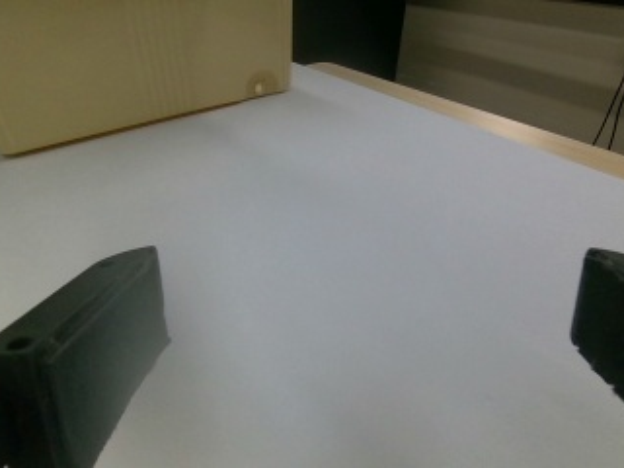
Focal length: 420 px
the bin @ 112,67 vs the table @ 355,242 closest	The table
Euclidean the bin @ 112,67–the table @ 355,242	299 mm
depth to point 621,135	1231 mm
